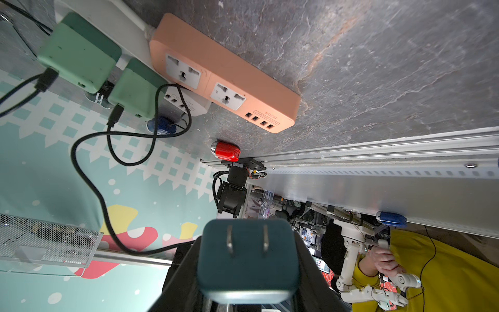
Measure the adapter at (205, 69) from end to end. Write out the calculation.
Physical span ~ 15.7 cm
Endpoints: (153, 36), (292, 125)
Apparent span = sqrt((292 - 153)**2 + (125 - 36)**2) = 165 px
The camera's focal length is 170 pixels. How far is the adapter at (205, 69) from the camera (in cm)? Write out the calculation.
Depth = focal length * physical span / apparent span = 170 * 15.7 / 165 = 16.2 cm
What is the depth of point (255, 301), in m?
0.07
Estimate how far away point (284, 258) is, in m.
0.07
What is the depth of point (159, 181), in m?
0.75
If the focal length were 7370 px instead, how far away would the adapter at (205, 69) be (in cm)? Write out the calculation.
Depth = focal length * physical span / apparent span = 7370 * 15.7 / 165 = 701.3 cm
